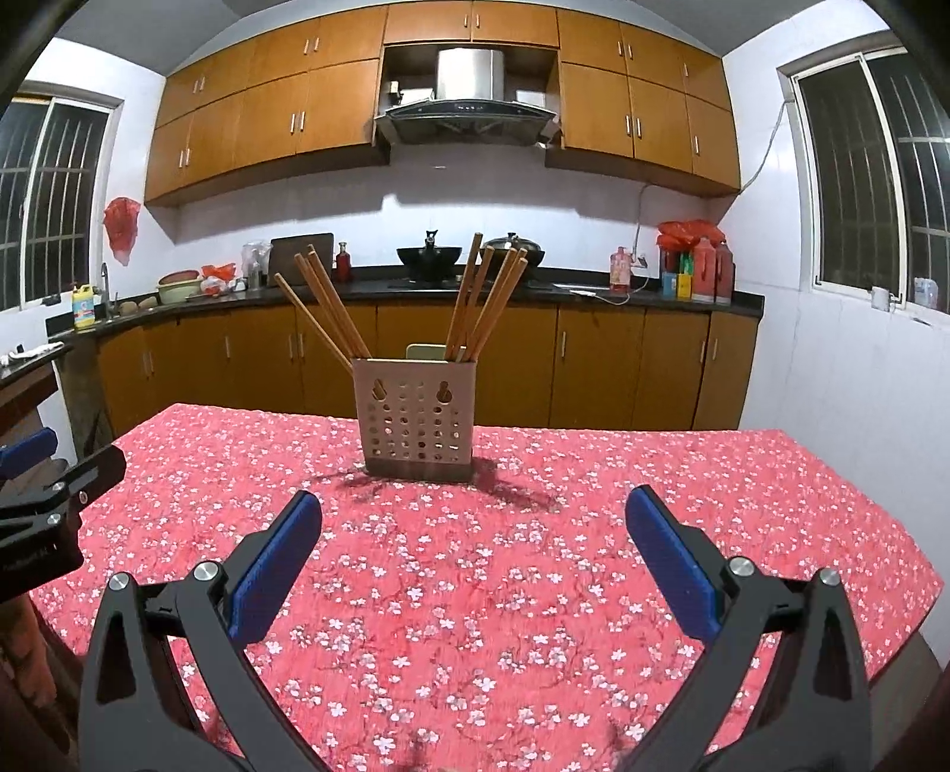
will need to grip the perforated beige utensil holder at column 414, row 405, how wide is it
13 centimetres
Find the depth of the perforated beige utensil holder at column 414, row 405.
38 centimetres
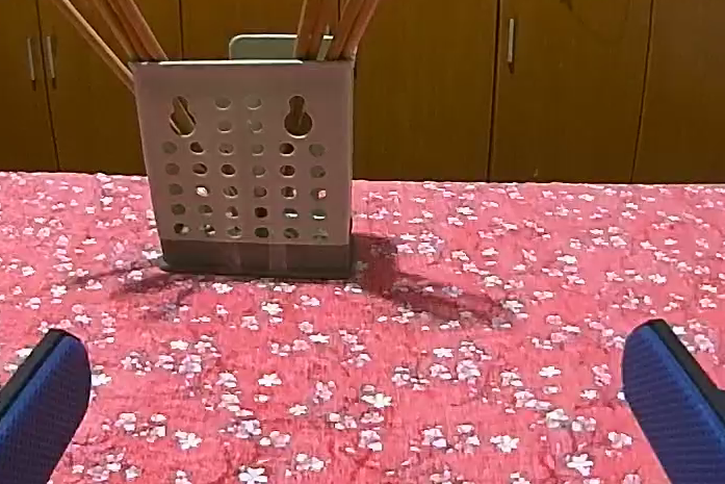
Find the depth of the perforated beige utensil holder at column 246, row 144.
38 centimetres
